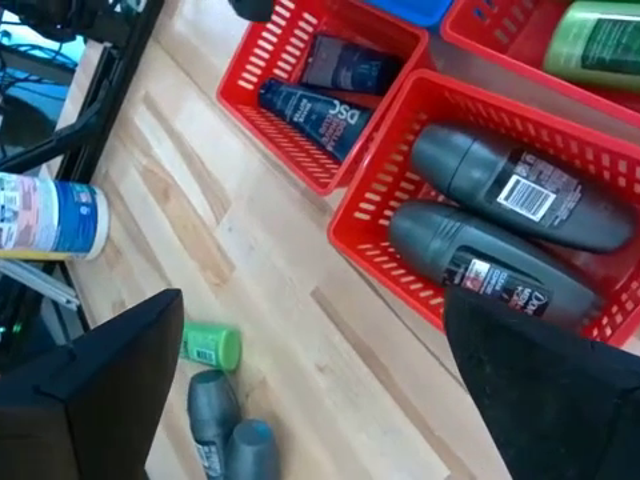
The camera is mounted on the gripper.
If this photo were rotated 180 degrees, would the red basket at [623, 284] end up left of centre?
yes
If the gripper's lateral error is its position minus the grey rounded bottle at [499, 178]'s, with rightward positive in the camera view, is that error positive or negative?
negative
